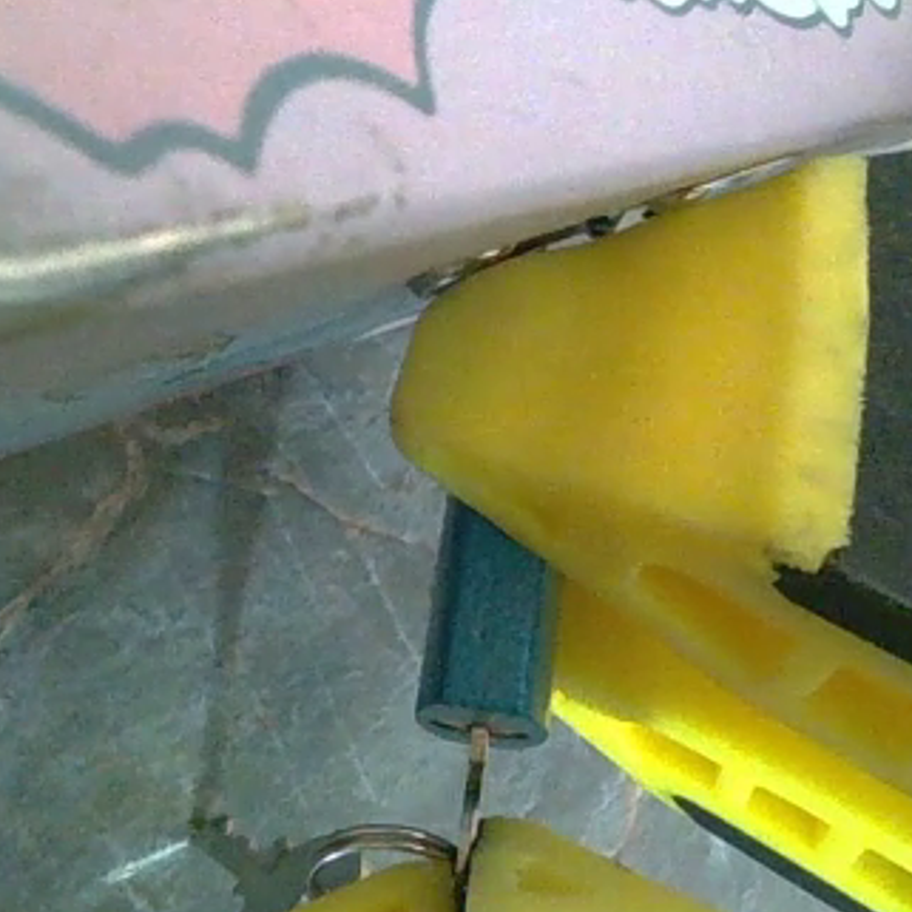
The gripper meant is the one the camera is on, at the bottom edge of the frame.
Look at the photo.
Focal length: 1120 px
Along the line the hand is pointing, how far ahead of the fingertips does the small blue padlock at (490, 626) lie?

Approx. 6 millimeters

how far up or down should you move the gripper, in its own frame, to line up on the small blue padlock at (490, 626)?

Up by 22 millimeters

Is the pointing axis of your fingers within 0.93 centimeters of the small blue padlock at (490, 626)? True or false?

False

